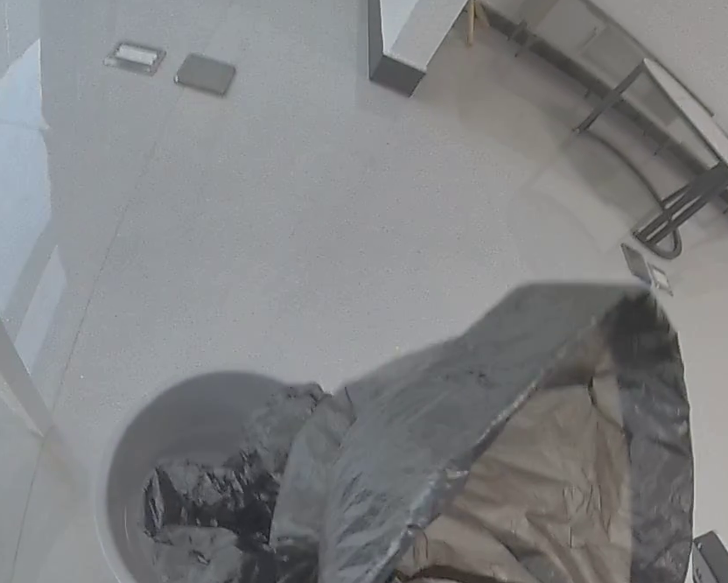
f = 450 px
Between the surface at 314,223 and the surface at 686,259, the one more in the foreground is the surface at 314,223.
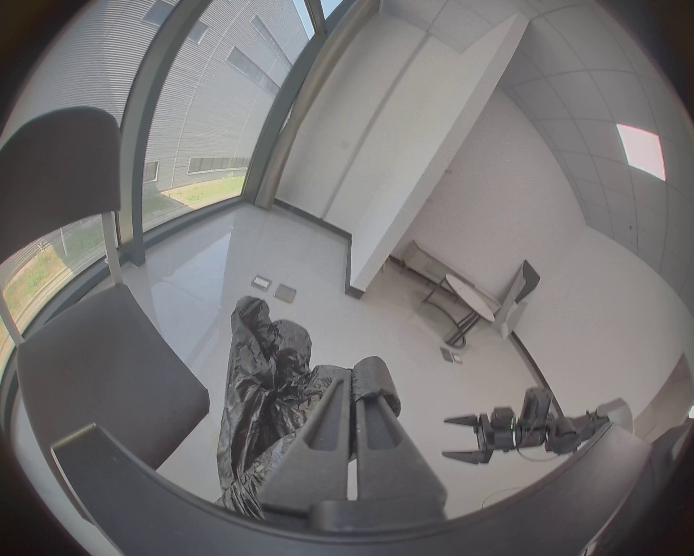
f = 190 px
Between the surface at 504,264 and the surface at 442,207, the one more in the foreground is the surface at 442,207.
